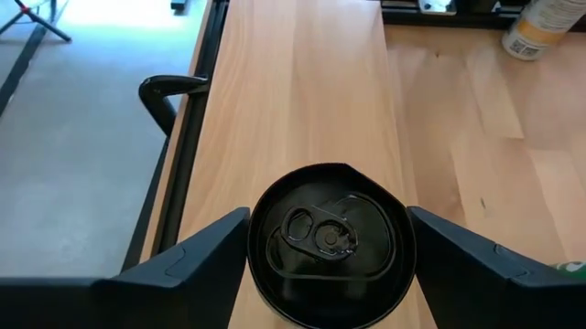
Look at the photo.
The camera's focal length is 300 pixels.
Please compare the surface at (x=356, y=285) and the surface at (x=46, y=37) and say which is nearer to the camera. surface at (x=356, y=285)
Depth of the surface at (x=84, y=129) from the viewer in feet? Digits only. 4.3
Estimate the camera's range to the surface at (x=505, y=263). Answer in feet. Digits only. 0.2
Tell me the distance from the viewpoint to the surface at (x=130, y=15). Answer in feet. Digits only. 5.5
